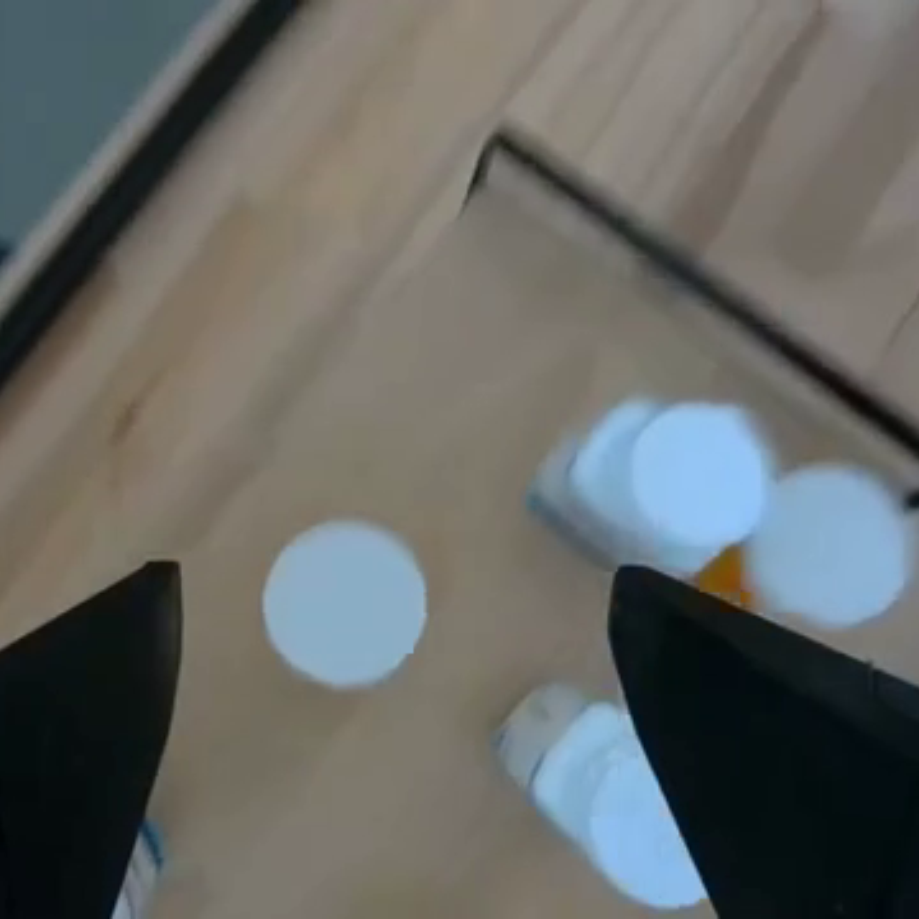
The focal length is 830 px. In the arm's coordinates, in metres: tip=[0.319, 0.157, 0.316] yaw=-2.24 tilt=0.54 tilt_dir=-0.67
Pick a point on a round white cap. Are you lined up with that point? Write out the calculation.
Round white cap: at (345, 590)
Going straight down, the gripper lands at: (375, 618)
Gap right in the picture ≈ -0.008 m
Gap up in the picture ≈ 0.007 m
Picture right, in the arm's axes = (cos(yaw), sin(yaw)) = (cos(-2.24), sin(-2.24)) = (-0.620, -0.784)
Picture up, in the arm's axes = (-sin(yaw), cos(yaw)) = (0.784, -0.620)
Move = gap right · picture right + gap up · picture up = -0.008 · (-0.620, -0.784) + 0.007 · (0.784, -0.620) = (0.010, 0.002) m
New position = tip + move = (0.319, 0.157) + (0.010, 0.002) = (0.329, 0.159) m
Length of the move = √(0.010² + 0.002²) = 0.010 m
Lined up (within 0.02 m)? 0.010 < 0.02, so yes
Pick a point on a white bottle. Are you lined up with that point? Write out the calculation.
White bottle: at (567, 741)
Going straight down, the gripper lands at: (375, 618)
Gap right in the picture ≈ 0.054 m
Gap up in the picture ≈ -0.034 m
Picture right, in the arm's axes = (cos(yaw), sin(yaw)) = (cos(-2.24), sin(-2.24)) = (-0.620, -0.784)
Picture up, in the arm's axes = (-sin(yaw), cos(yaw)) = (0.784, -0.620)
Move = gap right · picture right + gap up · picture up = 0.054 · (-0.620, -0.784) + (-0.034) · (0.784, -0.620) = (-0.060, -0.021) m
New position = tip + move = (0.319, 0.157) + (-0.060, -0.021) = (0.259, 0.136) m
Length of the move = √((-0.060)² + (-0.021)²) = 0.064 m
Lined up (within 0.02 m)? 0.064 ≥ 0.02, so no
